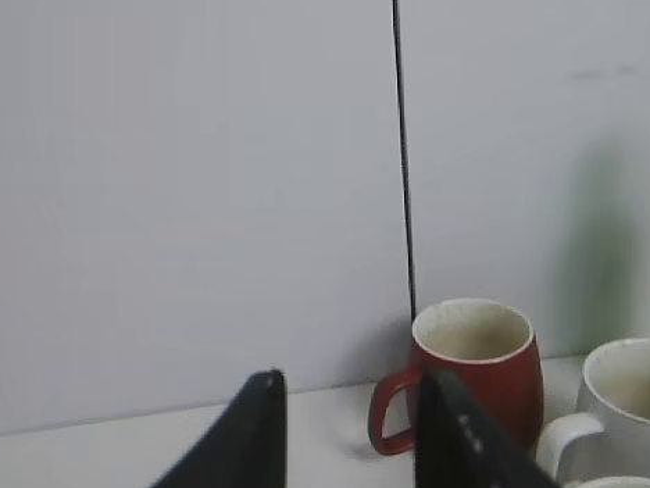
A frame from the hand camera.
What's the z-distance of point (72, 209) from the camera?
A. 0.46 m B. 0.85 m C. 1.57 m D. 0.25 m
A. 0.46 m
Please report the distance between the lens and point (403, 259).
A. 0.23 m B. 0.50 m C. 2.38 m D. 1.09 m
B. 0.50 m
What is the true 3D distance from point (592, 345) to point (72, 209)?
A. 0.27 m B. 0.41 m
B. 0.41 m
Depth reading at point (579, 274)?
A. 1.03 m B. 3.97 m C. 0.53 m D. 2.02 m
C. 0.53 m
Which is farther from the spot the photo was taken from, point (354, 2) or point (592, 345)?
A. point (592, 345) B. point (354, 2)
A. point (592, 345)
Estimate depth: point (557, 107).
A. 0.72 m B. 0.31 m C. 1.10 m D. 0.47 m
D. 0.47 m
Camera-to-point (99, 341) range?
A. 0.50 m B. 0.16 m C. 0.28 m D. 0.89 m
A. 0.50 m
